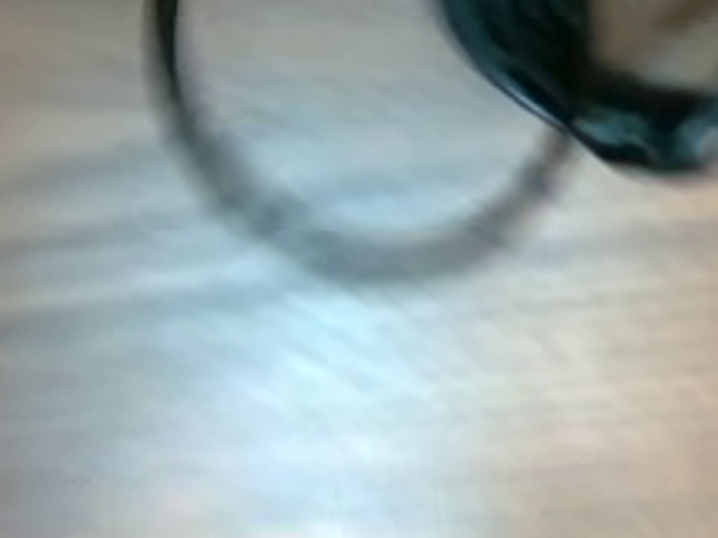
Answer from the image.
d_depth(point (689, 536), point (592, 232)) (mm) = 51
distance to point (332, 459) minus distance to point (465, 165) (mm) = 44
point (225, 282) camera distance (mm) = 258
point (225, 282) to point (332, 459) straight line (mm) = 58
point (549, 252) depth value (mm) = 254
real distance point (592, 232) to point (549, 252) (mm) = 11
